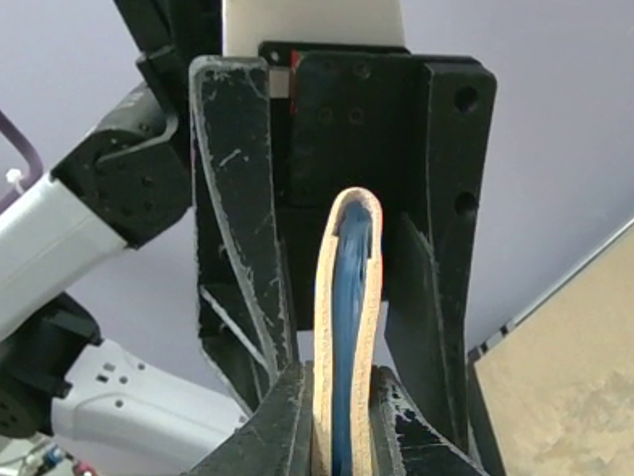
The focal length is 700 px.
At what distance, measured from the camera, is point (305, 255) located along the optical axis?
0.223m

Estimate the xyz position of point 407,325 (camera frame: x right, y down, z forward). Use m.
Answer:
(0.029, 0.027, 0.218)

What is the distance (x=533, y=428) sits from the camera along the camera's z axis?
595mm

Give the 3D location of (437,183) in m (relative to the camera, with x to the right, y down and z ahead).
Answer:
(0.037, -0.016, 0.210)

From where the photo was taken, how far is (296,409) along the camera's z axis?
0.111 metres

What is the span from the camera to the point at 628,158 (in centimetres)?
72.0

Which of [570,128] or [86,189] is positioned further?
[570,128]

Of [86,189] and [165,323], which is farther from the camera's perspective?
[165,323]

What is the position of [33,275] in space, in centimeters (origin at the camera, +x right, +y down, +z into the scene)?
(-16.5, 2.2, 41.6)

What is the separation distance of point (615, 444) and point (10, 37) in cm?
64.0

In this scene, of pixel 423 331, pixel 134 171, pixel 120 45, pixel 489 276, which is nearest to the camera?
pixel 423 331

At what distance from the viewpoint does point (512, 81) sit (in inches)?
27.29

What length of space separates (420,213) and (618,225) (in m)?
0.613

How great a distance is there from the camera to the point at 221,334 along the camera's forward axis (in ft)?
0.784

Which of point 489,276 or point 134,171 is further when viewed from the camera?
point 489,276

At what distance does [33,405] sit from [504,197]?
0.497 m

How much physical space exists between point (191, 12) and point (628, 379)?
1.466 ft

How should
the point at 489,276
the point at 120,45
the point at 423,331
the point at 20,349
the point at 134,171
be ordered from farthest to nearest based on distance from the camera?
the point at 489,276 → the point at 120,45 → the point at 20,349 → the point at 134,171 → the point at 423,331

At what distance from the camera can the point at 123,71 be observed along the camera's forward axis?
68.8 centimetres

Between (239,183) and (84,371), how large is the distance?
0.340m

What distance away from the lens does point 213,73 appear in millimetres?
200

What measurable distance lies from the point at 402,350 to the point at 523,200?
56.0cm

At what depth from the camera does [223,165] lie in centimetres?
20.2
